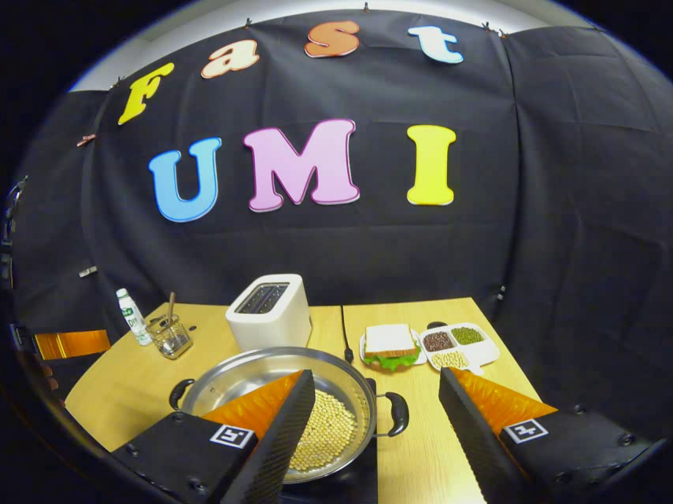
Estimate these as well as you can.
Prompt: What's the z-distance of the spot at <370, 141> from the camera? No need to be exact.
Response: 27 inches

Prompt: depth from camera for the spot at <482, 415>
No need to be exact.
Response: 3 inches

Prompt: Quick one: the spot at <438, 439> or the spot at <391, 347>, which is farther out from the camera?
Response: the spot at <391, 347>

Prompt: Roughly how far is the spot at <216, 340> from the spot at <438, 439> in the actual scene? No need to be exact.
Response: 24 inches

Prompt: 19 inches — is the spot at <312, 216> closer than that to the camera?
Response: no

